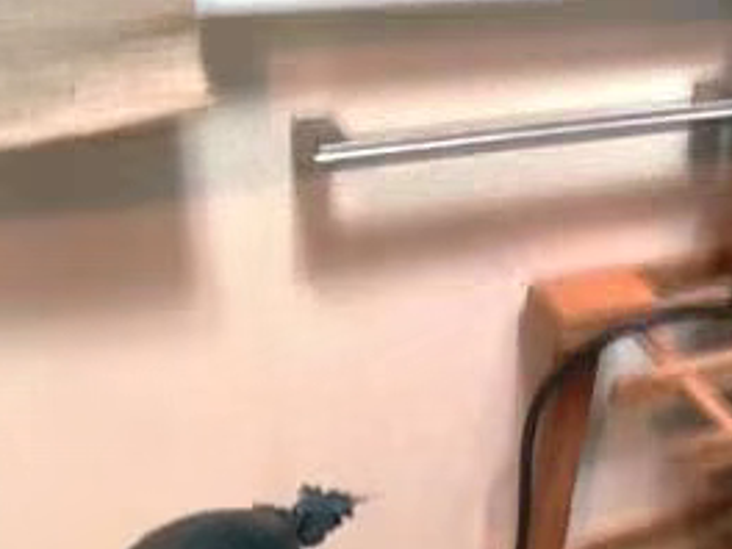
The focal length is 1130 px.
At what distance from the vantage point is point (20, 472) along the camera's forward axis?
0.44 metres

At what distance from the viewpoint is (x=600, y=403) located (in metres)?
0.49

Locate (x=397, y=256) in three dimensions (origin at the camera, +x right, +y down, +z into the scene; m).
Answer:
(0.013, -0.006, 0.439)

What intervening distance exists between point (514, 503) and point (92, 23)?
297 mm

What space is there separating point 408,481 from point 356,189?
15.2 centimetres

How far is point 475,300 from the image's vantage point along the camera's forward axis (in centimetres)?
46.0

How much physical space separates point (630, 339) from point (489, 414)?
0.07 metres

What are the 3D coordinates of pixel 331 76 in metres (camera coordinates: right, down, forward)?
(-0.010, -0.065, 0.391)

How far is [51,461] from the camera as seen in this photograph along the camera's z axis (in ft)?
1.44

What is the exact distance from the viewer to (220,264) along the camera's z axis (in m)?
0.42

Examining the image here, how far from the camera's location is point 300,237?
1.381ft

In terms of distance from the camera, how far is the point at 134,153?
38.4cm

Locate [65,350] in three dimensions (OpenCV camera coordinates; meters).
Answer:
(-0.103, 0.028, 0.415)

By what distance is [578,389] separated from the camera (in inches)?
18.64

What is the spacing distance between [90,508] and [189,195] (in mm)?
139

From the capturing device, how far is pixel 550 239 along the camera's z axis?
454 millimetres

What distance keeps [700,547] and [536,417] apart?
0.16 metres

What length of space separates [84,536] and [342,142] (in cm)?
19.1
